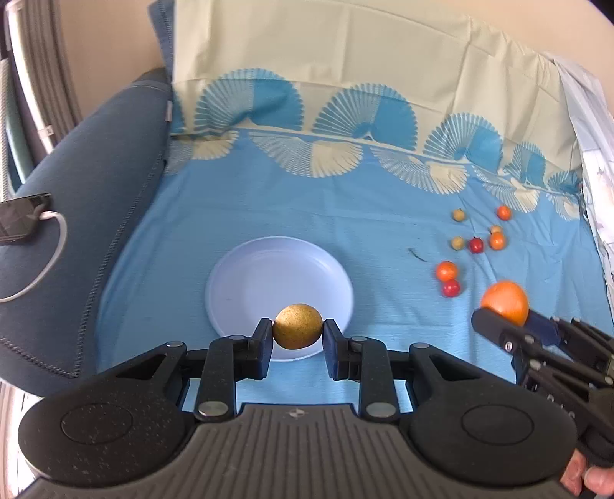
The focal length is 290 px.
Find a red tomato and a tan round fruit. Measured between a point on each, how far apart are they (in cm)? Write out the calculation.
Red tomato: pixel (451, 288), depth ~ 40.4 cm
Tan round fruit: pixel (297, 326), depth ~ 13.4 cm
Offset across the image ~ 24.0 cm
Depth offset = 40.4 - 13.4 = 27.0 cm
Total distance = sqrt(offset across the image**2 + depth offset**2) = sqrt(24.0**2 + 27.0**2) = 36.1 cm
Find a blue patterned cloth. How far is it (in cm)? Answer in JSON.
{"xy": [350, 186], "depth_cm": 55.5}
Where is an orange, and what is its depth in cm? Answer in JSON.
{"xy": [504, 297], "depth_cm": 15.8}
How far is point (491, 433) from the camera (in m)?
0.043
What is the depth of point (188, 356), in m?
0.093
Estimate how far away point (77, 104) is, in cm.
65.4
